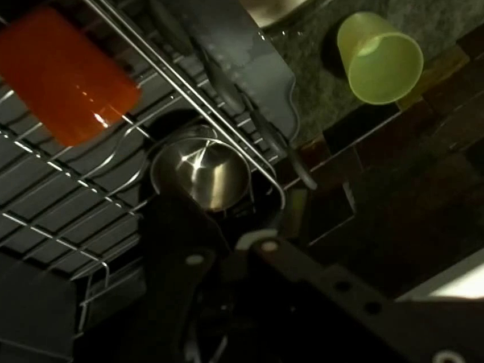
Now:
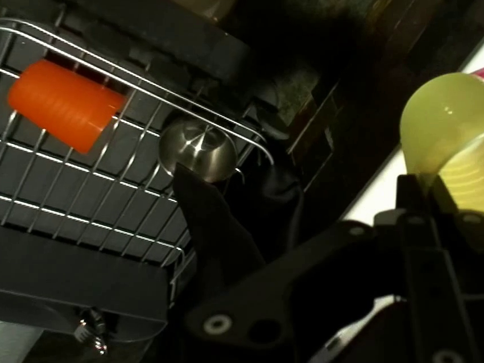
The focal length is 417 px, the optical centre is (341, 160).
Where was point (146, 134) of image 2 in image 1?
[133, 131]
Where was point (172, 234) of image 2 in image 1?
[101, 244]
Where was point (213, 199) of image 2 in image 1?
[213, 239]
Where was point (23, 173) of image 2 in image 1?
out of view
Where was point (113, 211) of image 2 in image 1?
[36, 205]
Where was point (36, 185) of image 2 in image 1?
out of view
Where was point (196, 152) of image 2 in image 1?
[195, 171]
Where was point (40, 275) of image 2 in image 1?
out of view
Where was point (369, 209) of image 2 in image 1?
hidden
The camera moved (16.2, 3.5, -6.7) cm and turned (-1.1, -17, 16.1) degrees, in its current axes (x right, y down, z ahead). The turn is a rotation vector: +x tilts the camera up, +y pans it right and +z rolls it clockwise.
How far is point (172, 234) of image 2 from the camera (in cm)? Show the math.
In image 1: (101, 244)
Lens distortion: small
Without the rotation = (101, 244) rotated by (1.1, 17, -16.1) degrees = (271, 268)
Disparity in x = 271 - 172 = 99 px
Pixels from centre = 271 - 341 = -70 px
Depth = (focal length * move right - pixels from centre * move ahead) / disparity = (417 * 16.2 - (-70) * (-6.7)) / 99 = (6755.4 - 469) / 99 = 6286.4 / 99 = 63.5 cm
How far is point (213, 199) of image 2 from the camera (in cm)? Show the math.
In image 1: (213, 239)
Lens distortion: small
Without the rotation = (213, 239) rotated by (1.1, 17, -16.1) degrees = (364, 242)
Disparity in x = 364 - 213 = 151 px
Pixels from centre = 364 - 341 = 23 px
Depth = (focal length * move right - pixels from centre * move ahead) / disparity = (417 * 16.2 - 23 * (-6.7)) / 151 = (6755.4 - (-154.1)) / 151 = 6909.5 / 151 = 45.8 cm
